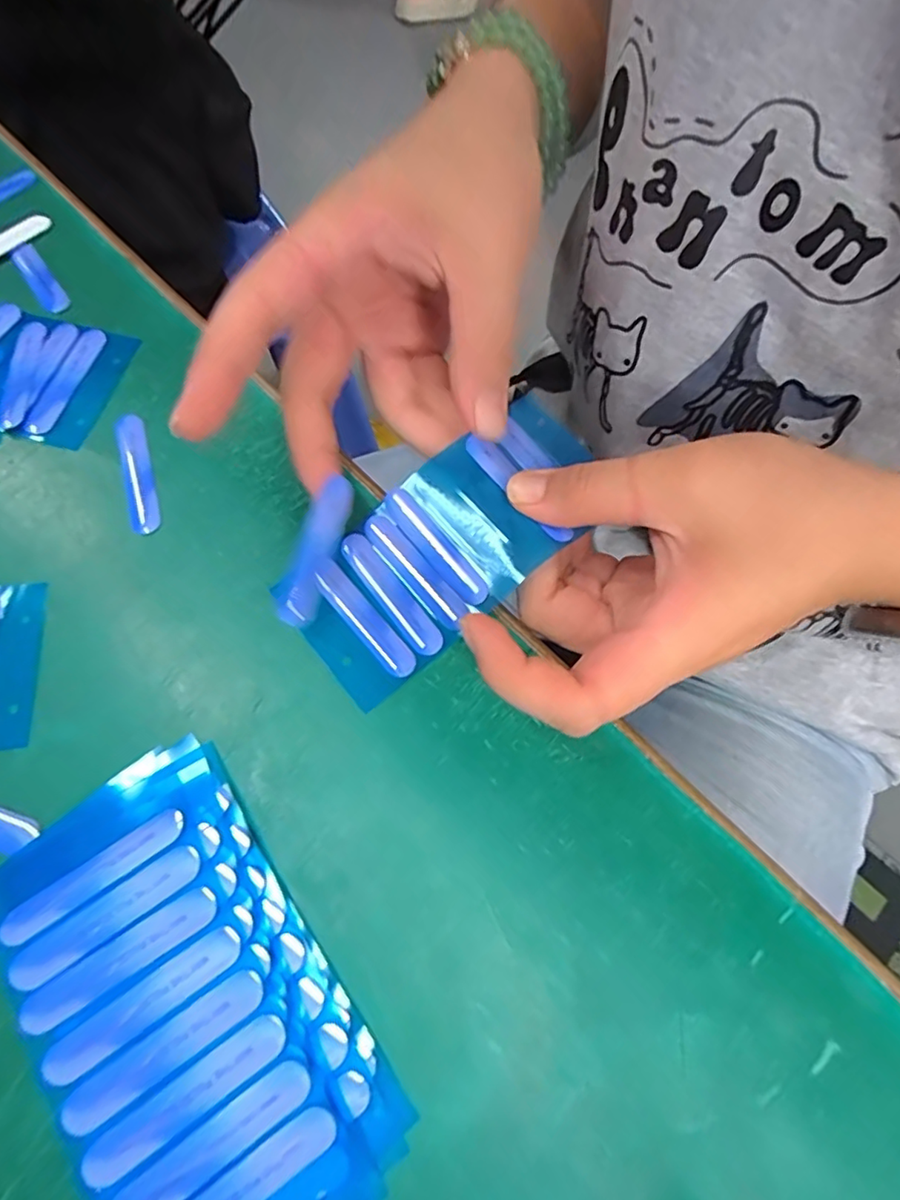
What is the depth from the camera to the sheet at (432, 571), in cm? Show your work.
Edge pixels: (305, 639), (563, 426)
True size parallel to the image plane ≈ 11.3 cm
Size in pixels = sqrt((563 - 305)^2 + (639 - 426)^2) = 335 px
Focal length ≈ 570 px
Distance from the camera = focal length * true size / size in pixels = 570 * 11.3 / 335 = 19.2 cm
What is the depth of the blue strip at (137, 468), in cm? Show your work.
Edge pixels: (128, 414), (148, 535)
True size parallel to the image plane ≈ 4.4 cm
Size in pixels = sqrt((148 - 128)^2 + (535 - 414)^2) = 123 px
Distance from the camera = focal length * true size / size in pixels = 570 * 4.4 / 123 = 20.4 cm
